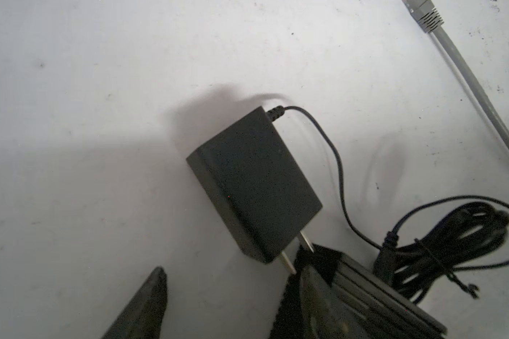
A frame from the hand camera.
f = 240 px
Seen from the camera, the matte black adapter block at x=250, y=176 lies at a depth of 9.5 cm.
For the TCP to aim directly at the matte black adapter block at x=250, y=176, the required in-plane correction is 0.9 cm to the right and 3.3 cm up.
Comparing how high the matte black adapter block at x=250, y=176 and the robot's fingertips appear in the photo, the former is higher.
